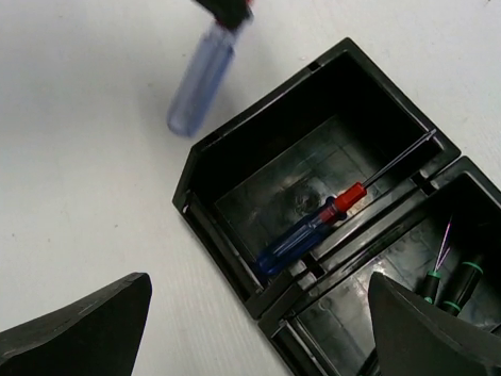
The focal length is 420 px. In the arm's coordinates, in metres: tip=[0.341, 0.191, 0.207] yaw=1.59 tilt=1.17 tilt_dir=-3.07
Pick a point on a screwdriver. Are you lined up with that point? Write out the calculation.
Screwdriver: at (312, 229)
Where the gripper would land if lowered straight down: (289, 321)
Error right in the picture ≈ 0.017 m
Error up in the picture ≈ 0.068 m
Picture right, in the arm's axes = (cos(yaw), sin(yaw)) = (cos(1.59), sin(1.59)) = (-0.019, 1.000)
Picture up, in the arm's axes = (-sin(yaw), cos(yaw)) = (-1.000, -0.019)
Move = error right * picture right + error up * picture up = 0.017 * (-0.019, 1.000) + 0.068 * (-1.000, -0.019) = (-0.068, 0.016) m
Target = tip + move = (0.341, 0.191) + (-0.068, 0.016) = (0.273, 0.207) m
Distance to move = sqrt((-0.068)^2 + 0.016^2) = 0.070 m
Lined up (within 0.02 m)? 0.070 >= 0.02, so no
